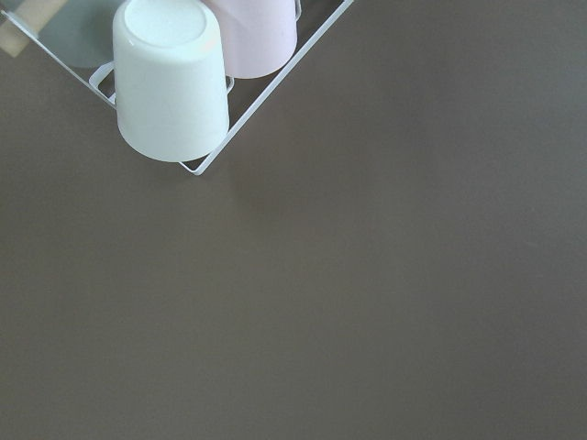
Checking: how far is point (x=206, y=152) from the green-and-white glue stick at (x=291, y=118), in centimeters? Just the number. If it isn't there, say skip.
skip
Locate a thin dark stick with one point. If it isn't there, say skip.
skip
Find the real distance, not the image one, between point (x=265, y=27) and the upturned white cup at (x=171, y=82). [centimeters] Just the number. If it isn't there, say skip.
6.6
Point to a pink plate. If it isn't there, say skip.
skip
